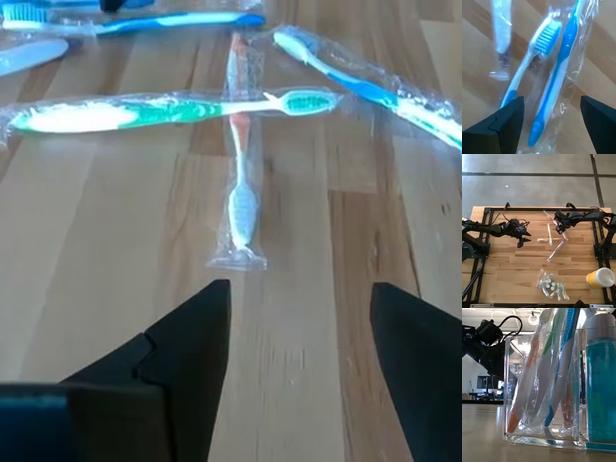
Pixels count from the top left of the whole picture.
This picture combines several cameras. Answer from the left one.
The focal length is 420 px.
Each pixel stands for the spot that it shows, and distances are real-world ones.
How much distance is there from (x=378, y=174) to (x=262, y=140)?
0.074 m

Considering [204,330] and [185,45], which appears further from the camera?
[185,45]

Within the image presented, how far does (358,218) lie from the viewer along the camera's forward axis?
227 mm

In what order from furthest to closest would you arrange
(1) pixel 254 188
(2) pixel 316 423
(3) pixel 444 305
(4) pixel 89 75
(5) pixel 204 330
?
1. (4) pixel 89 75
2. (1) pixel 254 188
3. (3) pixel 444 305
4. (2) pixel 316 423
5. (5) pixel 204 330

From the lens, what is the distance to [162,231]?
22.0cm

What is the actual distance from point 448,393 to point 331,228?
0.161 m

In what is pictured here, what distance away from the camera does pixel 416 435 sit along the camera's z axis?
7.9 cm

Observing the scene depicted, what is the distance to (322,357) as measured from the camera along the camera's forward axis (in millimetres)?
185

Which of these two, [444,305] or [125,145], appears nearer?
[444,305]

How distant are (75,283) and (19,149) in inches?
3.83

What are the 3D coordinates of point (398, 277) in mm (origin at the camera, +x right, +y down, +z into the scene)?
(86, 24, 207)

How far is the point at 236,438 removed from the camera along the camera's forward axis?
6.55 inches

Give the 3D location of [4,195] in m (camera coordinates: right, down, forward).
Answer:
(-0.120, -0.019, 0.230)

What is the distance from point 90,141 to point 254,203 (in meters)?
0.110

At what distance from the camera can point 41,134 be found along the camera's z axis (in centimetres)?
25.5

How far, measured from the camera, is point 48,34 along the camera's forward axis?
0.985ft

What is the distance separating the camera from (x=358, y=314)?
0.642 ft

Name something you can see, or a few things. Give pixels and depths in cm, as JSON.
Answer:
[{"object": "orange toothbrush", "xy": [240, 192], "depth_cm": 21.5}]
